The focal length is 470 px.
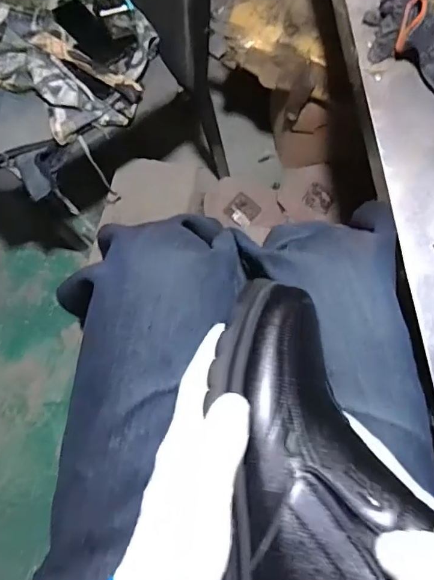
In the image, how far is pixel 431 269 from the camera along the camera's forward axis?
52.5 cm

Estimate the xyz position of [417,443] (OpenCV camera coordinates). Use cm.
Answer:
(16.5, 12.3, 39.4)

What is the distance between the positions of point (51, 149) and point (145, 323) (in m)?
0.573

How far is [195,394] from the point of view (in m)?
0.341

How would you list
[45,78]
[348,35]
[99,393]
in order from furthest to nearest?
[45,78] → [348,35] → [99,393]

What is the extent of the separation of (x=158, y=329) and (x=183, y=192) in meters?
0.765

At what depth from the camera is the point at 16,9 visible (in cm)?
86.1

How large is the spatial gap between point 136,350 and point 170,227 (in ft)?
0.377

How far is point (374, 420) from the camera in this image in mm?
390

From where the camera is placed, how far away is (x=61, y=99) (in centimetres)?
84.4

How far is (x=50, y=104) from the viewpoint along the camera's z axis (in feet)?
2.760

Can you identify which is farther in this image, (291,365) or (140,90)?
(140,90)

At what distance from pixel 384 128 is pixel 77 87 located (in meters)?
0.575

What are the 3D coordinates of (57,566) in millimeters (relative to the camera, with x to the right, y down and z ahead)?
(-122, 209, 400)

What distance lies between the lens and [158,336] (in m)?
0.407

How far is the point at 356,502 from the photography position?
30.8 centimetres

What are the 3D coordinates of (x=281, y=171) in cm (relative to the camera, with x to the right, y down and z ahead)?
(17.8, -32.7, 125.1)

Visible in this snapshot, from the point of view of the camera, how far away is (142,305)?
409mm

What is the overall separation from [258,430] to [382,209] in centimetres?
34.1

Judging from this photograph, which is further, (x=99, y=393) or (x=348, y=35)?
(x=348, y=35)

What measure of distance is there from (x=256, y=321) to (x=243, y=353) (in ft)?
0.088

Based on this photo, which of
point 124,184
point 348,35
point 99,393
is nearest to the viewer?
point 99,393

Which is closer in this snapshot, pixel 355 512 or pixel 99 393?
pixel 355 512
